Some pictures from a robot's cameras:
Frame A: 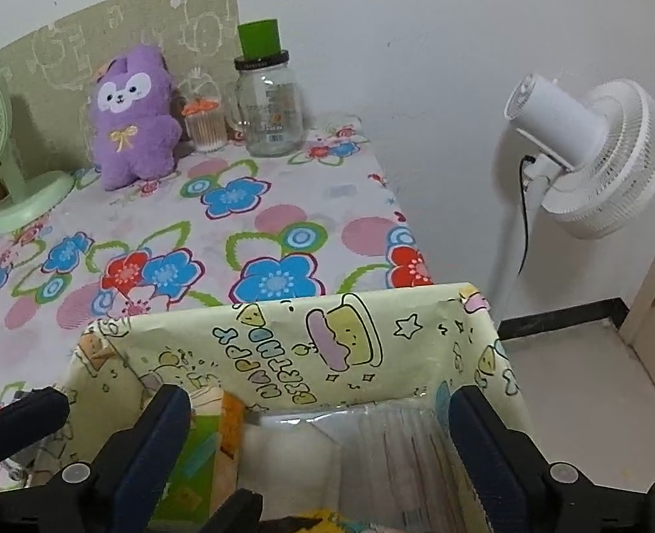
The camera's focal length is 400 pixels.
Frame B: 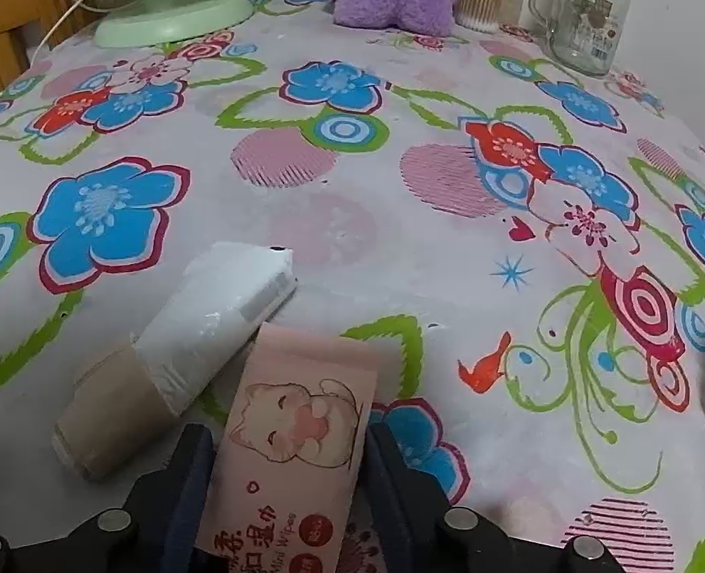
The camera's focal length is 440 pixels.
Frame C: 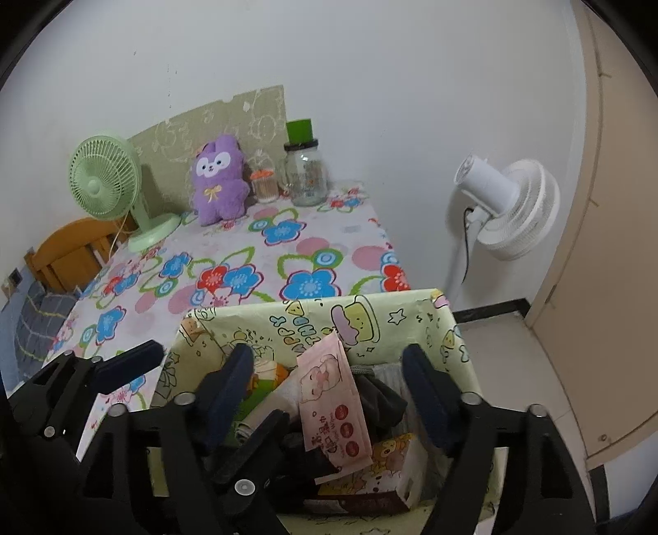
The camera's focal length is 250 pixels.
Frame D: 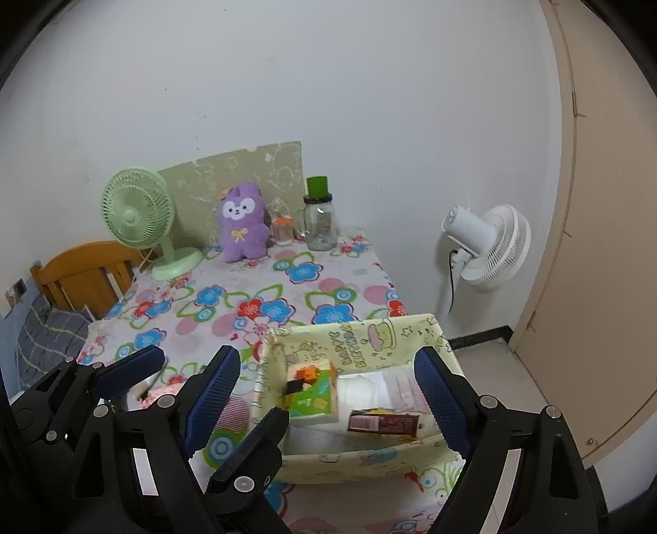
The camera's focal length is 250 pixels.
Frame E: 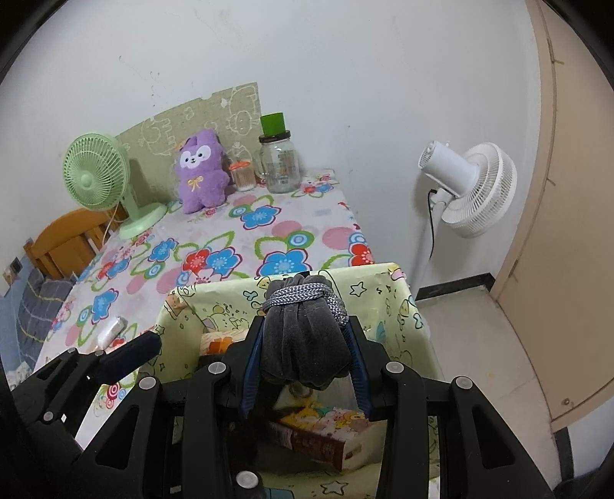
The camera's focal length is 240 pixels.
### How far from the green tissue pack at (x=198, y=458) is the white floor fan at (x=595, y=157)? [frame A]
62.3 centimetres

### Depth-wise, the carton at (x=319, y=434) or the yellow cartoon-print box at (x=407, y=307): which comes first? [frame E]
the carton

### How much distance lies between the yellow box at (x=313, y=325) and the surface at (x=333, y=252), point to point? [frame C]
21.8 centimetres

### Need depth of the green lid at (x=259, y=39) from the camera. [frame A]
43.5 centimetres

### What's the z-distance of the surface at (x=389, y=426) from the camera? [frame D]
19.0 centimetres

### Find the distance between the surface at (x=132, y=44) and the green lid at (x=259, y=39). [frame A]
25.3 centimetres

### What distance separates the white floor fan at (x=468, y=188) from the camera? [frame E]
47.3 centimetres

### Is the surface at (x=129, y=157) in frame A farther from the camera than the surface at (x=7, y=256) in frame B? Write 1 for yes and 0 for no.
1

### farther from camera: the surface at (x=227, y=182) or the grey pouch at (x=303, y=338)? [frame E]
the surface at (x=227, y=182)

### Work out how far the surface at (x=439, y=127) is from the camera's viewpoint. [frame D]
60.5 centimetres

